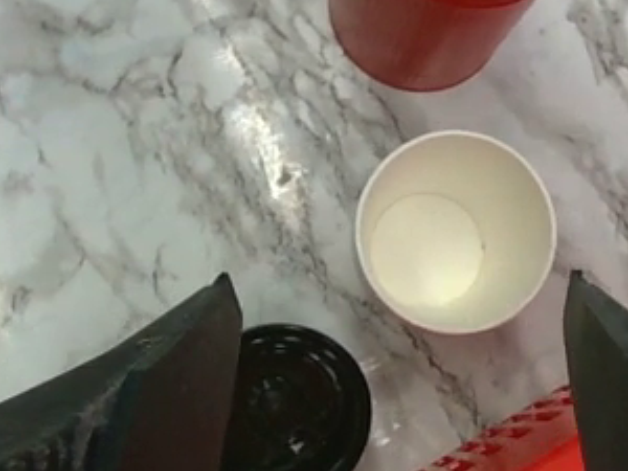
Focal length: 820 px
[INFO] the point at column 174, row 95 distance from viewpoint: 0.47 m
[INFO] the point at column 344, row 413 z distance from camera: 0.42 m
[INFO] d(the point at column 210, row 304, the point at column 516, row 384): 0.35 m
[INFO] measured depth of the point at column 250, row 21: 0.48 m
